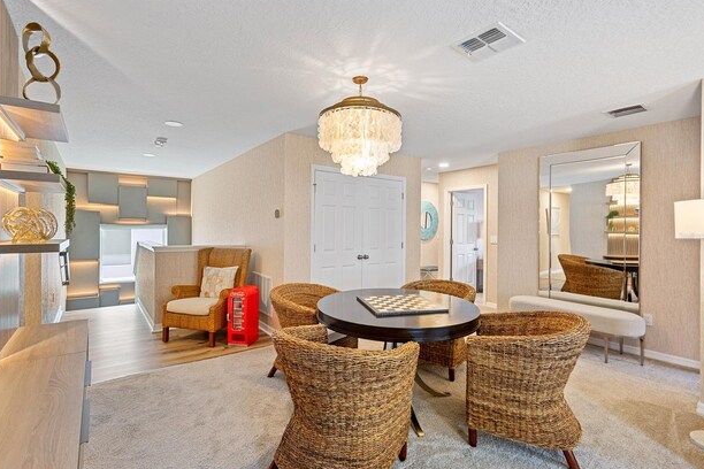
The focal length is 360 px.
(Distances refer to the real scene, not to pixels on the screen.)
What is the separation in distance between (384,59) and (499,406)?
7.29 ft

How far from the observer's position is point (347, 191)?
185 inches

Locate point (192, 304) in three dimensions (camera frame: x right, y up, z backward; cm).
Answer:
(-181, -79, -407)

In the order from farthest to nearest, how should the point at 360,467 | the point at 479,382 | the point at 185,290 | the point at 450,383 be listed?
the point at 185,290, the point at 450,383, the point at 479,382, the point at 360,467

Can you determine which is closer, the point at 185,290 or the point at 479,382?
the point at 479,382

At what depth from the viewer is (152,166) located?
6.39m

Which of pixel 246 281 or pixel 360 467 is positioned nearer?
pixel 360 467

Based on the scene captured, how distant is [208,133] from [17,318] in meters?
2.81

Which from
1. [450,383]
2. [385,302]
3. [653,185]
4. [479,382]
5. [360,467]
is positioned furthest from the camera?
[653,185]

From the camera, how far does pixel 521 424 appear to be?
195 cm

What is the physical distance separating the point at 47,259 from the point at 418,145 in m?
4.52

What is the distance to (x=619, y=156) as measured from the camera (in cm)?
392

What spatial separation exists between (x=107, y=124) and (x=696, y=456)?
220 inches

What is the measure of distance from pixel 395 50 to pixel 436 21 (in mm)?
347

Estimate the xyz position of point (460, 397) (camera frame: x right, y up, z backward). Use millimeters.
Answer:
(830, -1244, -2738)

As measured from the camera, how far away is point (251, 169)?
5107mm

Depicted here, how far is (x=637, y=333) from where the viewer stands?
3.39 meters

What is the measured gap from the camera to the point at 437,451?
2.07 meters

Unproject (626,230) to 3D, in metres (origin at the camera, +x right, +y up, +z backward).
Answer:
(2.96, 0.04, -3.88)

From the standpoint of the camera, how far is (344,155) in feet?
8.36

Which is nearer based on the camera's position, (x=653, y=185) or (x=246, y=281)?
(x=653, y=185)

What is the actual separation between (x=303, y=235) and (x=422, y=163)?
2627 millimetres

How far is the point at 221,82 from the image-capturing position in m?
2.75
